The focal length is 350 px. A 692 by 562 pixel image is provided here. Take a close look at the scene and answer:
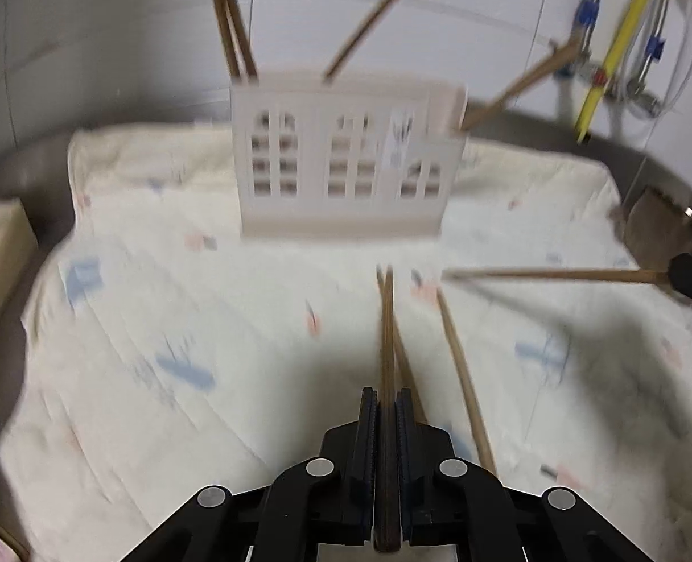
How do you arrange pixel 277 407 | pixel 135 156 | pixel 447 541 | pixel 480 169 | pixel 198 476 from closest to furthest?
pixel 447 541, pixel 198 476, pixel 277 407, pixel 135 156, pixel 480 169

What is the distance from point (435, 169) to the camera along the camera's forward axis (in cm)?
28.0

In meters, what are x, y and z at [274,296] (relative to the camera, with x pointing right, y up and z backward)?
(-0.054, -0.011, -0.261)

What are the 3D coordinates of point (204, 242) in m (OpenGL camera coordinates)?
(-0.129, 0.037, -0.300)

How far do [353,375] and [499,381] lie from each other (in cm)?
9.9

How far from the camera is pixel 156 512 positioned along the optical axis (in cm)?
13.7

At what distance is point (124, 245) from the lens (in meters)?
0.29

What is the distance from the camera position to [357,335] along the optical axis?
239 mm

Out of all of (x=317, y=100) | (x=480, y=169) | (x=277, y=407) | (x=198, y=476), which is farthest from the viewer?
(x=480, y=169)

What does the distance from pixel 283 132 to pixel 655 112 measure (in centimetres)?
48.9

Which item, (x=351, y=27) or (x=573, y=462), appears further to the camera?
(x=351, y=27)

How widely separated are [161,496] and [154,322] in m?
0.13

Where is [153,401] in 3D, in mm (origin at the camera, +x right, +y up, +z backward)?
(-123, -72, -188)

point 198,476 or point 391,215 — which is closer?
point 198,476

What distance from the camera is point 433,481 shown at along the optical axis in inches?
2.79

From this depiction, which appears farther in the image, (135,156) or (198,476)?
(135,156)

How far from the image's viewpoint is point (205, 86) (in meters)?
0.32

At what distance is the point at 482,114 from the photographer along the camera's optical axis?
0.801ft

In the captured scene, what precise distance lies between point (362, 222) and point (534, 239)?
7.88 inches

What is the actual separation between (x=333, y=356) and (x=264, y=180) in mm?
151

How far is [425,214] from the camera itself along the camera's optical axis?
1.020ft

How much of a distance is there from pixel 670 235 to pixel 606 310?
147 mm

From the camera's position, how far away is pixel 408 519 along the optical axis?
62 millimetres
